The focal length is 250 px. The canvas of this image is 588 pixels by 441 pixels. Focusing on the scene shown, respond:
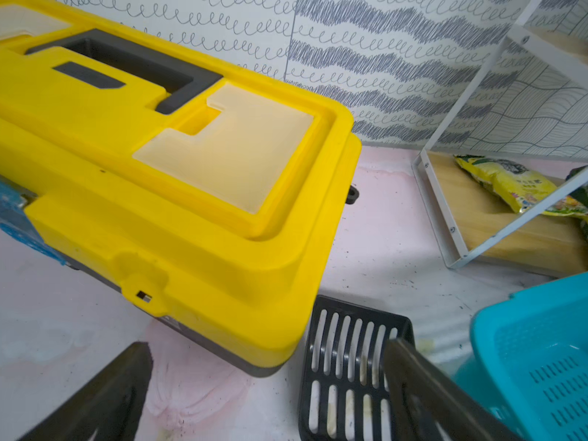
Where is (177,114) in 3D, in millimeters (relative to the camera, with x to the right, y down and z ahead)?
(-66, -56, 132)

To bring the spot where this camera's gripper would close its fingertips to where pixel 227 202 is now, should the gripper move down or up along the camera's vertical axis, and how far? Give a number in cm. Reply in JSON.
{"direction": "up", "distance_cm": 5.6}

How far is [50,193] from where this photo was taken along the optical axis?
10.8 cm

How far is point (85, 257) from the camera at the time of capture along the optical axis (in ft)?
0.367

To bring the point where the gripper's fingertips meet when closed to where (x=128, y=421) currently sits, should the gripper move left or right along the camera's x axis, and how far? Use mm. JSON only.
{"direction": "left", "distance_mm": 45}

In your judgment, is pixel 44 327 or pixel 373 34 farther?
pixel 373 34

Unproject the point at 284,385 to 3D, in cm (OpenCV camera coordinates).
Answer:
(-1.0, 13.8, 22.5)

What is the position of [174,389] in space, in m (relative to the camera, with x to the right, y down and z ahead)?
(-0.102, 0.134, 0.202)

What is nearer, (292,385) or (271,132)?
(271,132)

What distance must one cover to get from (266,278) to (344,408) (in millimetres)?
194

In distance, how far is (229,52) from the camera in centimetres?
36.0

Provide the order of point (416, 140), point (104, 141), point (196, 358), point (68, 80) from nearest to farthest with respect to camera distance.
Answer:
point (104, 141)
point (68, 80)
point (196, 358)
point (416, 140)

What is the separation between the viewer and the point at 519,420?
0.152m

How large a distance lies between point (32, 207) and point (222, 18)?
339 mm

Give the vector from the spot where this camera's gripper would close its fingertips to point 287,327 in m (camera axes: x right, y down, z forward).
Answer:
(0.007, -0.007, 0.007)

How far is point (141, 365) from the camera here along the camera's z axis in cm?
8.5

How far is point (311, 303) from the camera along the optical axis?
0.369 feet

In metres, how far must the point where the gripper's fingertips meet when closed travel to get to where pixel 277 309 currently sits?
0.017

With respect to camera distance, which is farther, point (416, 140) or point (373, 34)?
point (416, 140)

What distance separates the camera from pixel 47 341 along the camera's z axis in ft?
0.650

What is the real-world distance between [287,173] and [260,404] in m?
0.193

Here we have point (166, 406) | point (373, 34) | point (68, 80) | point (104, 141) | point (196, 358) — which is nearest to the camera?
point (104, 141)

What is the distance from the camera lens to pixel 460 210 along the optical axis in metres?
0.370

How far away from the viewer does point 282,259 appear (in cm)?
9.4

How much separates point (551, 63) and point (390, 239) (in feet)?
0.733

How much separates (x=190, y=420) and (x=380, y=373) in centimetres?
17.2
